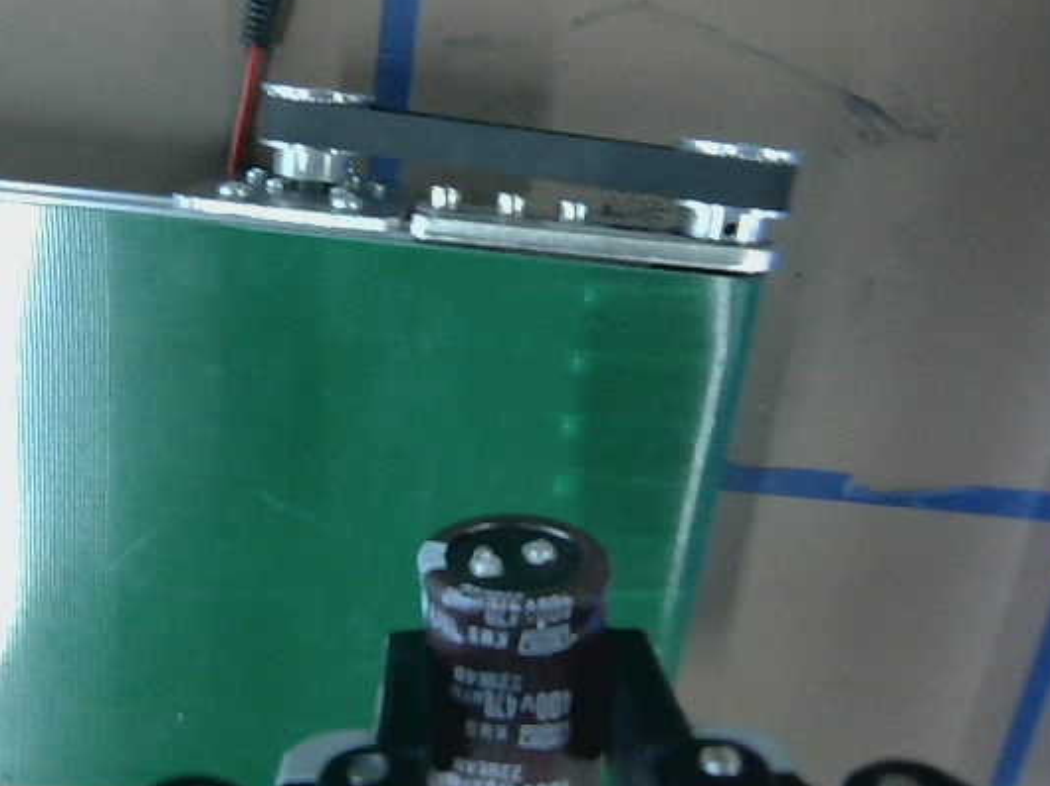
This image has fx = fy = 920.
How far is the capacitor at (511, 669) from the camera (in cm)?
14.2
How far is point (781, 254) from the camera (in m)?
0.269
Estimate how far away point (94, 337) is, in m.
0.199
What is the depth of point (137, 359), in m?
0.200
